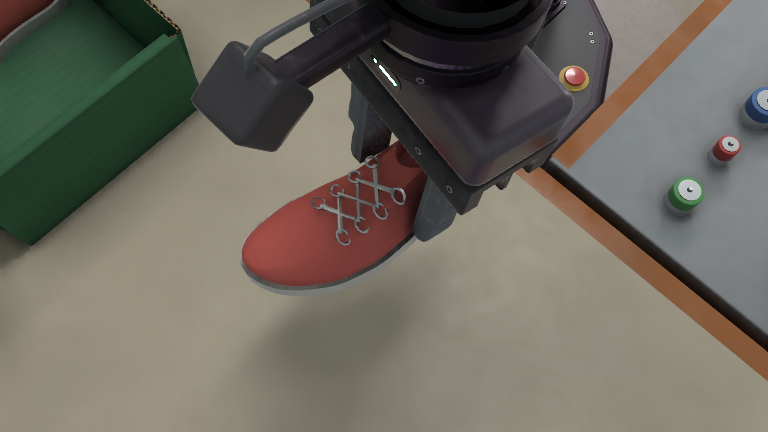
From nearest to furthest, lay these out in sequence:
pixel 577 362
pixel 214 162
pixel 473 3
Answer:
1. pixel 473 3
2. pixel 577 362
3. pixel 214 162

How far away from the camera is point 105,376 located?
0.484m

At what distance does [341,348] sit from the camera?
0.490m

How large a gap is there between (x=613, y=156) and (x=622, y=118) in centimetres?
3.4

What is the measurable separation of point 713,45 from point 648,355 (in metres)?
0.262

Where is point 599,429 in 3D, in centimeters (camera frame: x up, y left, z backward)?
(-13.9, -14.0, -46.9)

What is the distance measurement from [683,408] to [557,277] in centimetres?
11.7

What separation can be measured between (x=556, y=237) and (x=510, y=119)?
27.9 cm

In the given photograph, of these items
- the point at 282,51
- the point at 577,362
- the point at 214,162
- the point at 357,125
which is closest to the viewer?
the point at 357,125

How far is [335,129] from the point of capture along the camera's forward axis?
55.2 centimetres

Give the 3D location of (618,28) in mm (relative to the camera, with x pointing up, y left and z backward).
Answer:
(388, -485, -1492)

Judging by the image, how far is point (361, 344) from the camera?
491 mm

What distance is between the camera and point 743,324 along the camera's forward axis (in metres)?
0.503

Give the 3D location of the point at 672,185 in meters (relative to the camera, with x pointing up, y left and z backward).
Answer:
(0.022, -0.205, -0.512)

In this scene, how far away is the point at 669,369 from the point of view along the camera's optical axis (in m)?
0.483

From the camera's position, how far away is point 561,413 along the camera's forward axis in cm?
47.3

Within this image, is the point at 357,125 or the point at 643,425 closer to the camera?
the point at 357,125

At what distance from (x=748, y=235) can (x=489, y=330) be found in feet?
0.660

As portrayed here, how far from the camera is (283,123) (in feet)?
0.724

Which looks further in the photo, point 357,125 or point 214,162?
point 214,162

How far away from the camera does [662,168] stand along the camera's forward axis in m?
0.537

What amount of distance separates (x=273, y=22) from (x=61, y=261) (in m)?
0.248

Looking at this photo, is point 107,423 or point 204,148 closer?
point 107,423
